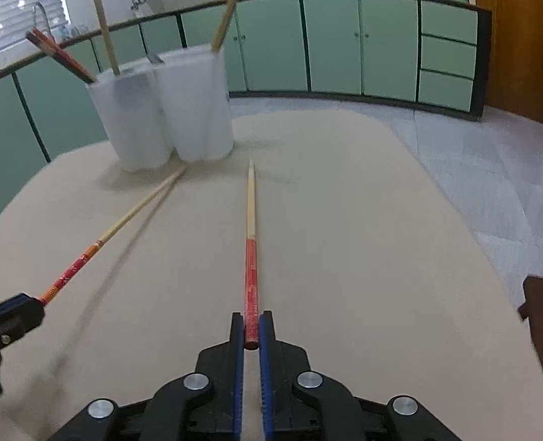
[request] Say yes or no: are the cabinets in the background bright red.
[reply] No, they're light green.
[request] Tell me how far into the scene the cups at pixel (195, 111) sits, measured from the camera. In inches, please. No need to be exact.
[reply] 12
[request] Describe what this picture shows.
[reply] A black gripper is over a pale tabletop with thin sticks that have red ends and two white containers holding more sticks, with light green cabinets in the background.
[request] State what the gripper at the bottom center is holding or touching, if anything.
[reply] It appears to be holding or touching the red end of a thin wooden stick.
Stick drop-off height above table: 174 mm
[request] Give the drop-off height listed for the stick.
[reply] 174 mm
